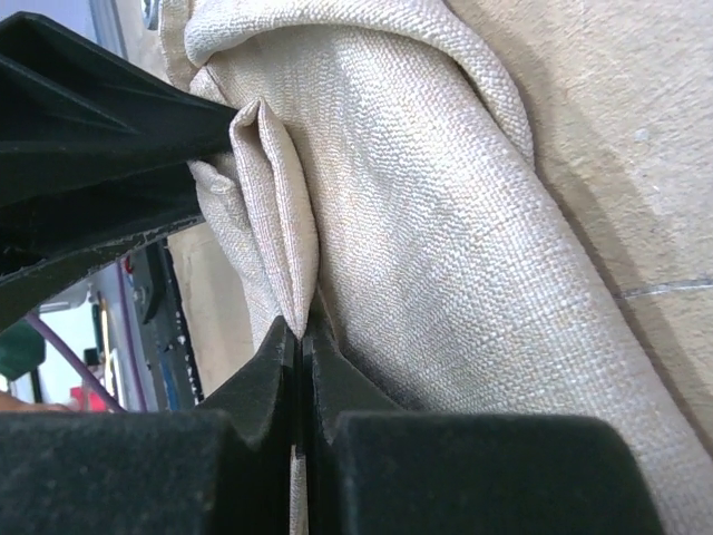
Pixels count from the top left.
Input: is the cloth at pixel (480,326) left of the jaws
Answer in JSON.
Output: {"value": false}
